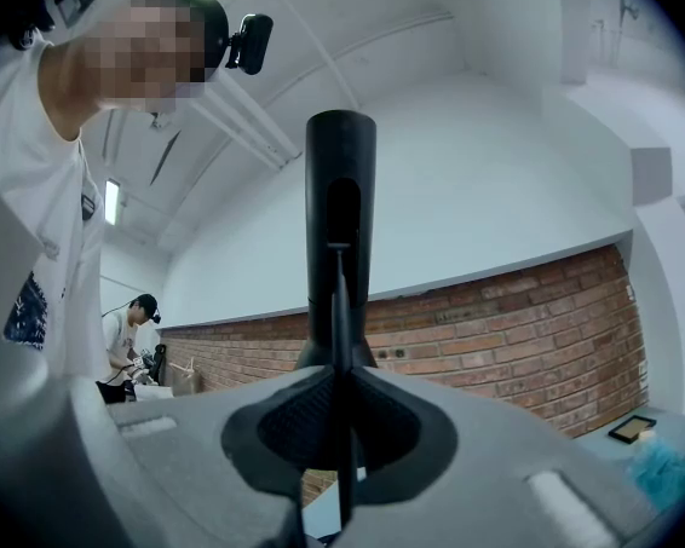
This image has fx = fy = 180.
- the point at (212, 311) or the point at (438, 357) nearer camera: point at (438, 357)
- further back: the point at (445, 185) or the point at (186, 174): point at (186, 174)
- the point at (264, 121) depth value (centimetres): 112.3
- the point at (464, 318) compared to the point at (197, 217), nearer: point at (464, 318)
